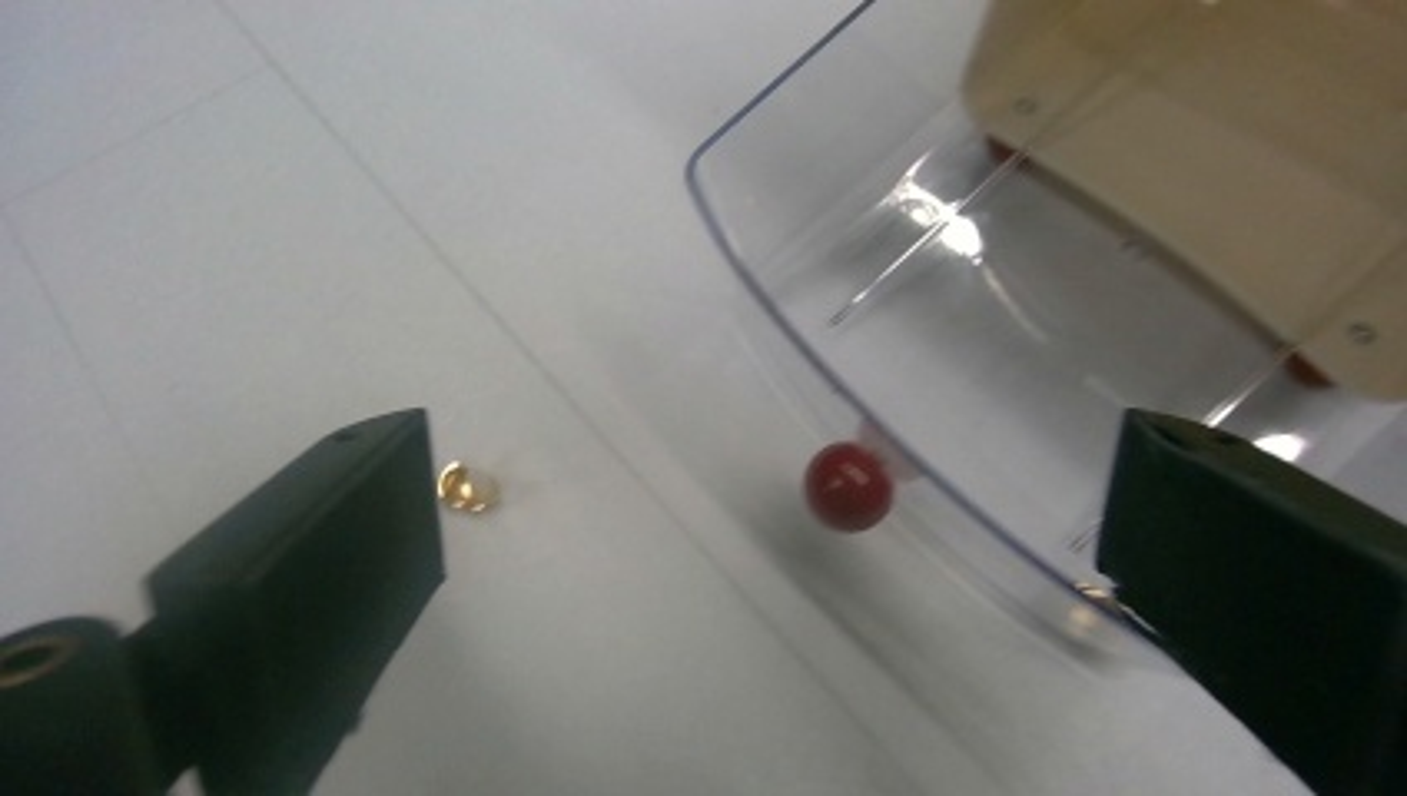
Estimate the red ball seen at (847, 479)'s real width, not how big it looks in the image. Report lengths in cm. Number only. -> 1.6
